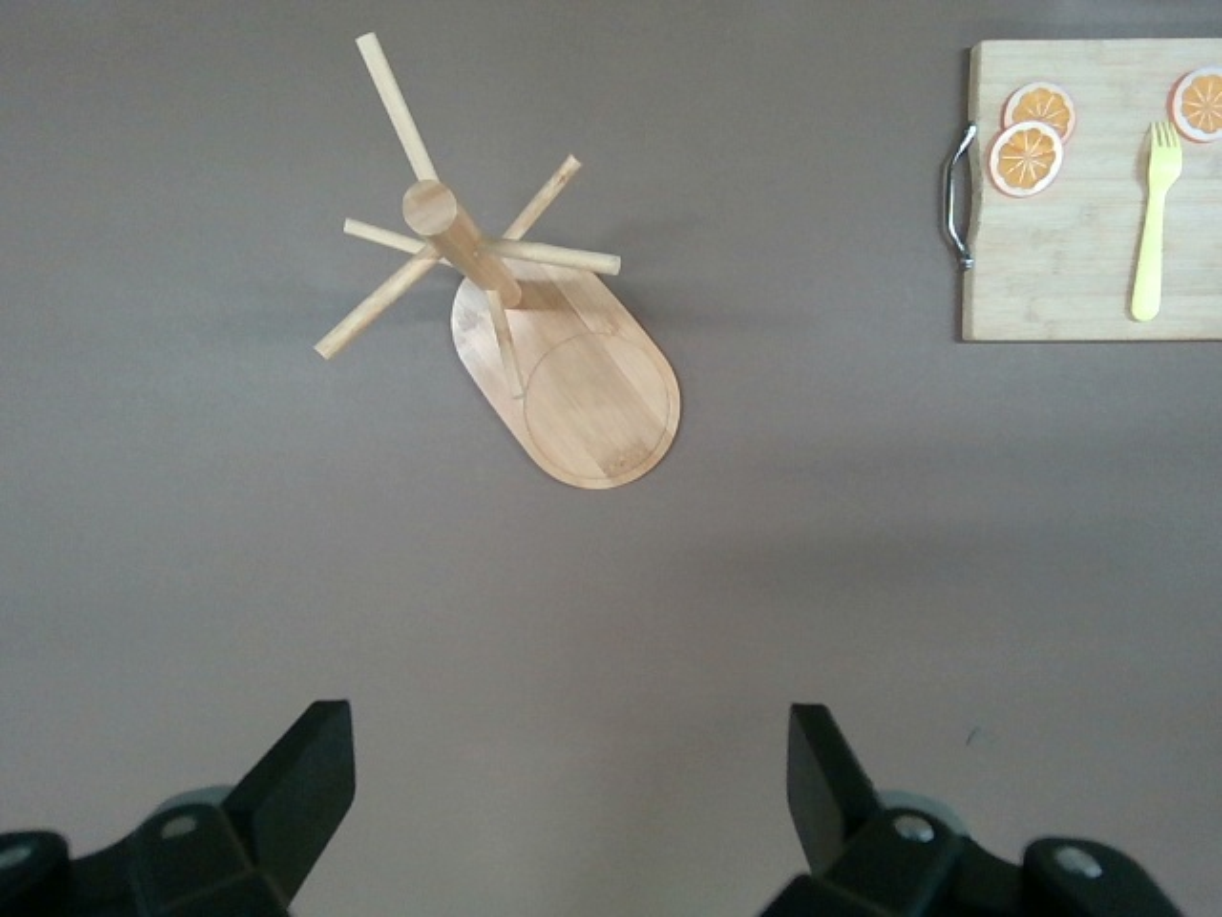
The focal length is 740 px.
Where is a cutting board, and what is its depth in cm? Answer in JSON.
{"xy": [1051, 277], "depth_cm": 60.7}
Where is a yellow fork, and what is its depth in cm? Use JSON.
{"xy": [1165, 142], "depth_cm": 59.5}
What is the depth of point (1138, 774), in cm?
66.9
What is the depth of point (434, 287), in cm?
61.0
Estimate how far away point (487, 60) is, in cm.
59.4
